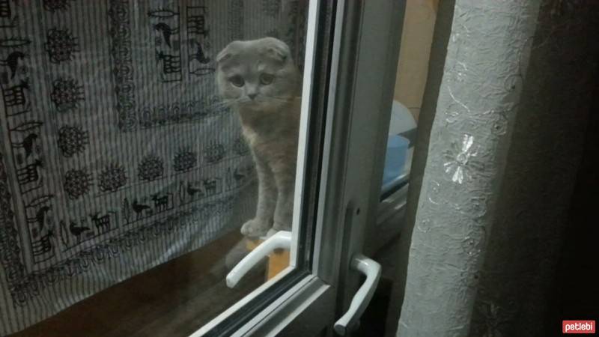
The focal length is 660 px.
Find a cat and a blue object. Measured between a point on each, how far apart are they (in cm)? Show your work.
Cat: pixel (265, 123), depth ≈ 131.9 cm
Blue object: pixel (394, 159), depth ≈ 150.0 cm
Offset in the image plane ≈ 29.6 cm
Depth offset = 150.0 − 131.9 = 18.1 cm
Straight-line distance = √(offset in the image plane² + depth offset²) = √(29.6² + 18.1²) = 34.7 cm
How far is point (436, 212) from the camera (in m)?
0.933
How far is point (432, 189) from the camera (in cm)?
93.4
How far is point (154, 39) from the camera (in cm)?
100.8
